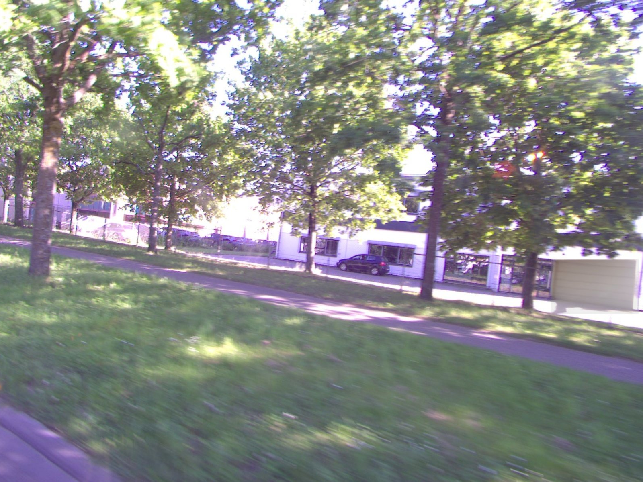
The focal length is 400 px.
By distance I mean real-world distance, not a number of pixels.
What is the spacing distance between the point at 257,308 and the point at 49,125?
537cm

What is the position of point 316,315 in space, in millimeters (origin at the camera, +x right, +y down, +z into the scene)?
(-107, 1324, 7345)

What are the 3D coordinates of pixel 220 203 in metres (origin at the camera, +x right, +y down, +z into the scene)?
(-6.16, -2.15, 23.72)

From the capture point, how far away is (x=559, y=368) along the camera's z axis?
5.87 m

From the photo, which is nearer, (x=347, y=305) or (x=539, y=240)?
(x=347, y=305)

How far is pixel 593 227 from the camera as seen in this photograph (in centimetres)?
1213

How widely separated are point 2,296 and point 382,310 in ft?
24.8

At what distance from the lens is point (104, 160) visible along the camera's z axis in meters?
16.4

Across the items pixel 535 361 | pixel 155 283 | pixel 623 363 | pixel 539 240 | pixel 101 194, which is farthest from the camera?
pixel 101 194

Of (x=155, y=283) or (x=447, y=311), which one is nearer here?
(x=155, y=283)

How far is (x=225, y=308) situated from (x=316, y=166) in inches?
355

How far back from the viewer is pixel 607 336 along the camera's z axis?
379 inches

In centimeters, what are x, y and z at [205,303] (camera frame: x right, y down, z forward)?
(-222, 115, 744)

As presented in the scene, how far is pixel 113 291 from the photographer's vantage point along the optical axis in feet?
24.6

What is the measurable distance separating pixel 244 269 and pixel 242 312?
9.28 metres

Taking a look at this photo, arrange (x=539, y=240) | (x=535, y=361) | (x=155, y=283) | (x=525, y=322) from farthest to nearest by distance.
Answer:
(x=539, y=240)
(x=525, y=322)
(x=155, y=283)
(x=535, y=361)

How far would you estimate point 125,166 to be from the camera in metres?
18.3

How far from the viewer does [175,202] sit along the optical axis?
75.3 feet

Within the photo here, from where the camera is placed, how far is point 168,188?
22.7 m

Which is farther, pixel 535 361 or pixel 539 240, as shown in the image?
pixel 539 240

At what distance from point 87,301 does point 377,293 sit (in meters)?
8.70

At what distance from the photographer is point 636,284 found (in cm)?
2501

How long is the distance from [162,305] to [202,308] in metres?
0.72
